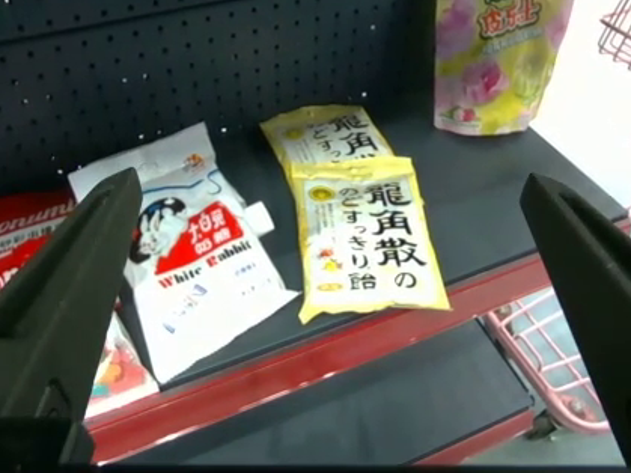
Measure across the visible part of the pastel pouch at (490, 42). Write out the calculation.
Real size ≈ 14.9 cm
Endpoints: (436, 42), (559, 43)
Size in the image = √((559 − 436)² + (43 − 42)²) = 123 px
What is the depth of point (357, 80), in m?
0.631
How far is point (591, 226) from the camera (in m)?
0.105
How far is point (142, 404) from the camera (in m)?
0.392
